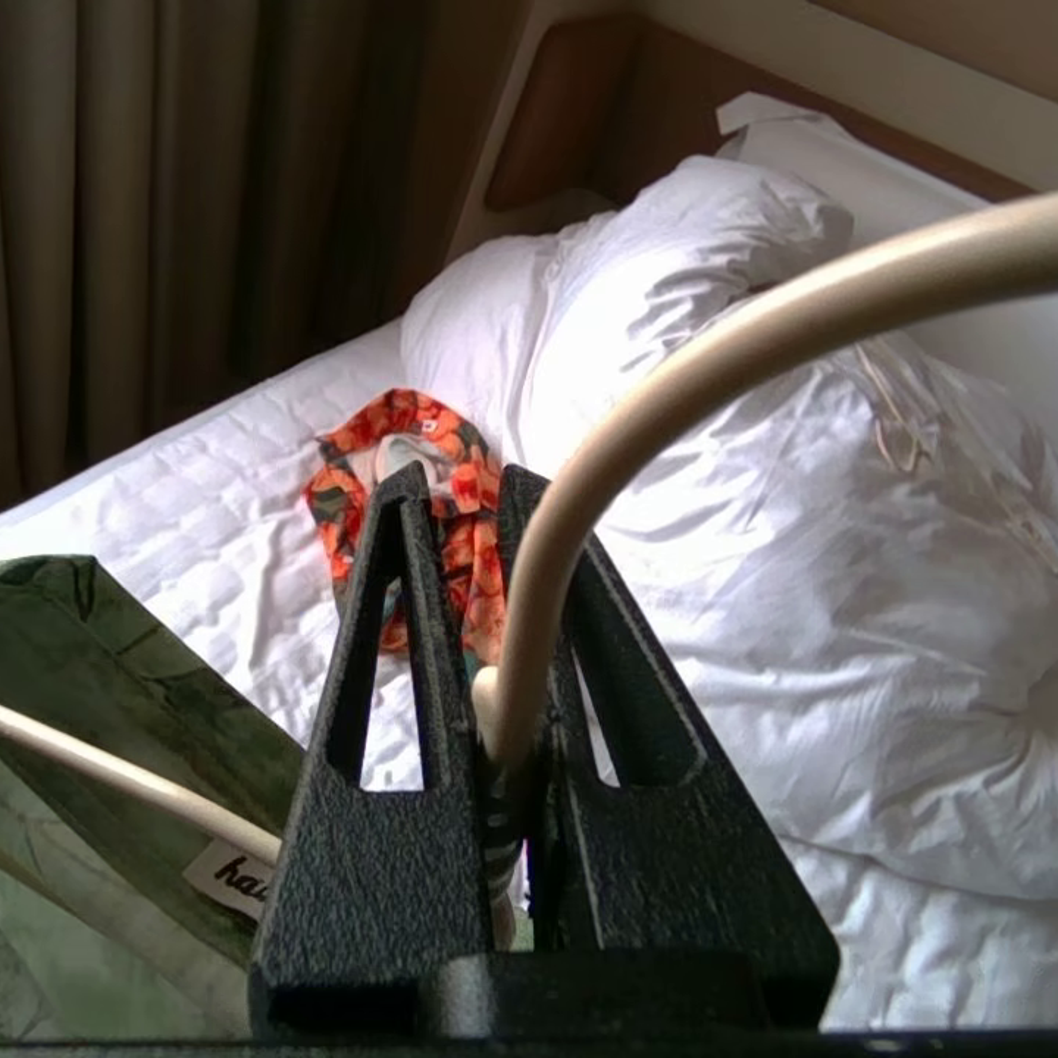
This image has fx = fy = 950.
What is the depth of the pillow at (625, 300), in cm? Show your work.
Actual size ≈ 37.9 cm
Opposite edges: (525, 378), (787, 176)
Apparent size = √((787 − 525)² + (378 − 176)²) = 331 px
Depth = focal length × actual size / apparent size = 950 × 37.9 / 331 = 108.8 cm
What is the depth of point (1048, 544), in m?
1.07
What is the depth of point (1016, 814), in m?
0.93
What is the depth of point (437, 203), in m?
2.06
